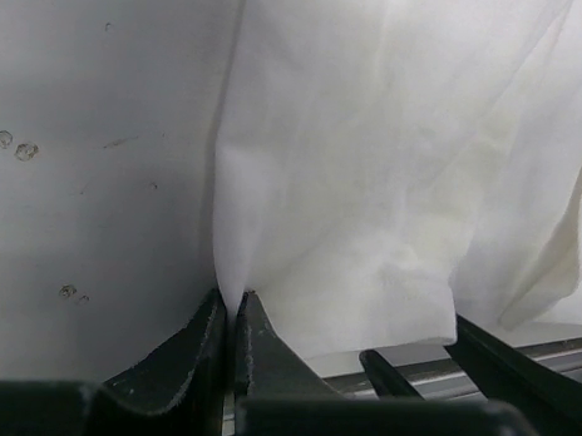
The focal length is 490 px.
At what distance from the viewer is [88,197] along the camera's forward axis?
0.115m

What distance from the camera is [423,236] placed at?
178mm

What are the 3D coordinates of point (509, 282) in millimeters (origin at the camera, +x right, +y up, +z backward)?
(100, -30, -230)

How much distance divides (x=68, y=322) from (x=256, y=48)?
0.284ft

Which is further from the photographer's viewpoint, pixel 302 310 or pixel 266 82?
pixel 302 310

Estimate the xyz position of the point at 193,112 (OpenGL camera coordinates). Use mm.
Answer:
(-24, 26, -119)

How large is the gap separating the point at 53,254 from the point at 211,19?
0.221 feet

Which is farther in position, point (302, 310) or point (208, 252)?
point (302, 310)

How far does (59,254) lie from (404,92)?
10.5cm

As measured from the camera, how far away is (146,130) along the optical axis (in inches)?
4.52

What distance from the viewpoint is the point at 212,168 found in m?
0.128

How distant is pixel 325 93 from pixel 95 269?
7.6 centimetres

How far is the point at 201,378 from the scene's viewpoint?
82 millimetres

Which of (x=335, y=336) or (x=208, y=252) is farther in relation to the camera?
(x=335, y=336)

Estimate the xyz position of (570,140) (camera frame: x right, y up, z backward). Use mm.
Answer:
(109, 30, -201)

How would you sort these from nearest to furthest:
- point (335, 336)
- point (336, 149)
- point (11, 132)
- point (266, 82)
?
1. point (11, 132)
2. point (266, 82)
3. point (336, 149)
4. point (335, 336)

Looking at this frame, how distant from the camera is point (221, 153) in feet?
0.411

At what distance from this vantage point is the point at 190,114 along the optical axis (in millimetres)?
119

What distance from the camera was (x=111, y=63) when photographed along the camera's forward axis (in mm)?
104

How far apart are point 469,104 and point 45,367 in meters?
0.150

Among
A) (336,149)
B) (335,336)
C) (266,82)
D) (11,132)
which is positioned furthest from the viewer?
(335,336)

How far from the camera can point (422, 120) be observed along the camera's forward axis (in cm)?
15.4

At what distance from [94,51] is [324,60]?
56 mm
